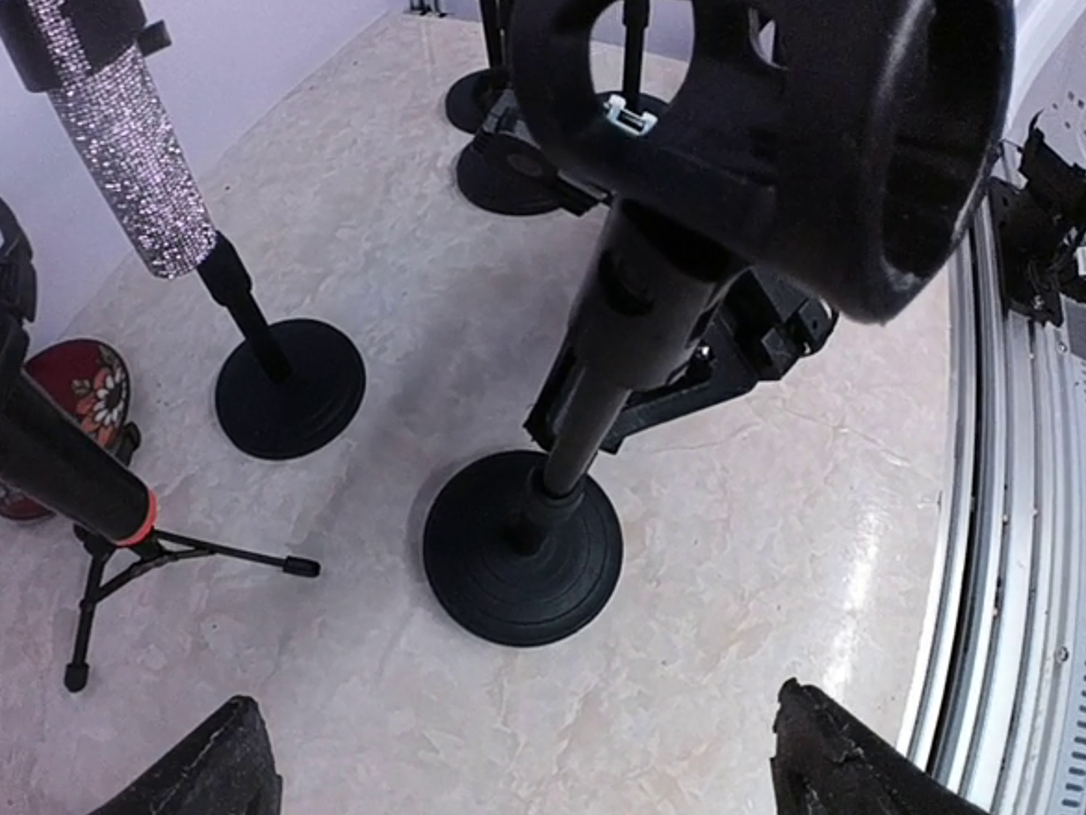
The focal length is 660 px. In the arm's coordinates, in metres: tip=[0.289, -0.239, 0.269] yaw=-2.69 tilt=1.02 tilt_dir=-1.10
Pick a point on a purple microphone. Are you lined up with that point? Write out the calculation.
Purple microphone: pixel (71, 17)
Where the gripper would land if it went straight down: (545, 764)
Error right in the image ~ -0.139 m
Error up in the image ~ 0.182 m
Image right, in the arm's axes = (cos(yaw), sin(yaw)) = (cos(-2.69), sin(-2.69)) = (-0.900, -0.436)
Image up, in the arm's axes = (-sin(yaw), cos(yaw)) = (0.436, -0.900)
Move = error right * image right + error up * image up = -0.139 * (-0.900, -0.436) + 0.182 * (0.436, -0.900) = (0.204, -0.103) m
Goal = tip + move = (0.289, -0.239) + (0.204, -0.103) = (0.493, -0.342) m
Distance to move = sqrt(0.204**2 + (-0.103)**2) = 0.229 m
Lined up (within 0.02 m)? 0.229 >= 0.02, so no
